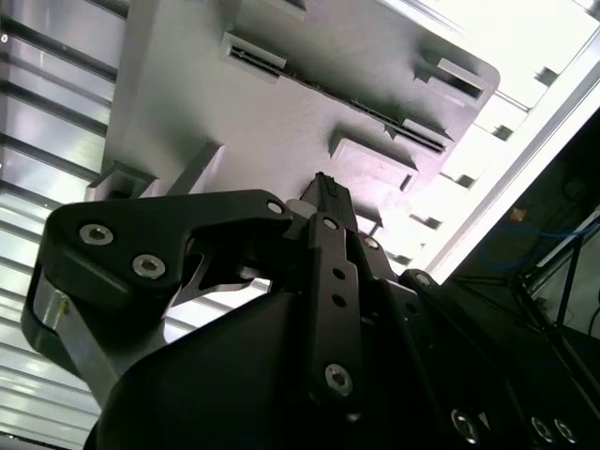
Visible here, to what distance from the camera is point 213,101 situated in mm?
236

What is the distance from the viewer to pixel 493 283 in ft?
4.153

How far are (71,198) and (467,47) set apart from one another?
0.296 meters

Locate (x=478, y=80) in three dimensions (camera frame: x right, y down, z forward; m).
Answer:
(0.098, -0.077, 0.201)

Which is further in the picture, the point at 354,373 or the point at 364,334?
the point at 364,334

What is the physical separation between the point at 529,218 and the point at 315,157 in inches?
46.32

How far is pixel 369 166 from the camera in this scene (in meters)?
0.244

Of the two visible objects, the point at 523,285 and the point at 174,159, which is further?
the point at 523,285

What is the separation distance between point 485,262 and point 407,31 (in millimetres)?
1227

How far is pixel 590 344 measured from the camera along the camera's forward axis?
4.402ft

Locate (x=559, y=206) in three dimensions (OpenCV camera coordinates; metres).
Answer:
(0.815, -0.048, 1.150)

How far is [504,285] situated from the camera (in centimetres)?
126.7

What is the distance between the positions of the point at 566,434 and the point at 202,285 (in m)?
0.095

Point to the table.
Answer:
(46, 123)

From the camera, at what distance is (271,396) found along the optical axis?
0.065 meters

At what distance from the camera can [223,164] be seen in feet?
0.847

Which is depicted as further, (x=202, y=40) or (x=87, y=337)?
(x=202, y=40)

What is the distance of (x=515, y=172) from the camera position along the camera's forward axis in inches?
10.24
